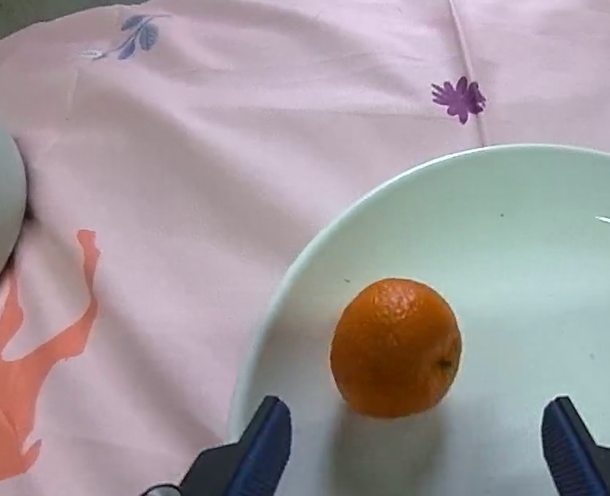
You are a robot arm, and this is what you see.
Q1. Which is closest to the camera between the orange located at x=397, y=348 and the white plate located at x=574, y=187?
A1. orange

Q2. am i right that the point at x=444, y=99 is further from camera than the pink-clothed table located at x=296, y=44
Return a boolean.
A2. false

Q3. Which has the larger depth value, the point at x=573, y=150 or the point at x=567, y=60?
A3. point at x=567, y=60

